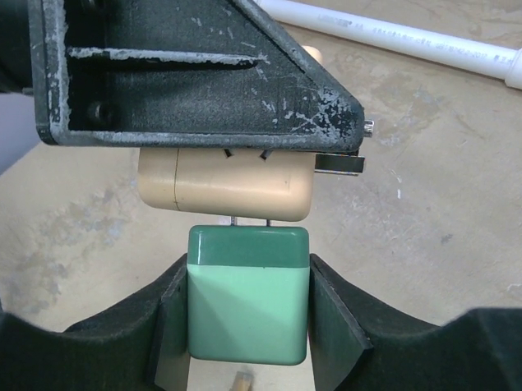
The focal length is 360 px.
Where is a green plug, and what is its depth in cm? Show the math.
Location: (248, 305)
Edge pixels: (244, 362), (250, 226)
Apparent span = √((250 - 244)² + (362 - 226)²) = 136 px
Real span ≈ 4.3 cm
Depth = focal length · real span / apparent span = 360 · 4.3 / 136 = 11.4 cm
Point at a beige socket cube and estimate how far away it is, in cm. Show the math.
Location: (225, 184)
Edge pixels: (138, 177), (312, 187)
Apparent span = √((312 - 138)² + (187 - 177)²) = 174 px
Real span ≈ 5.3 cm
Depth = focal length · real span / apparent span = 360 · 5.3 / 174 = 11.0 cm
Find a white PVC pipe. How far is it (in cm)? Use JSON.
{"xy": [427, 46], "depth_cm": 34.5}
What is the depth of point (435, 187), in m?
0.303
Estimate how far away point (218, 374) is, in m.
0.288
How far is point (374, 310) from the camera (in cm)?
8.5
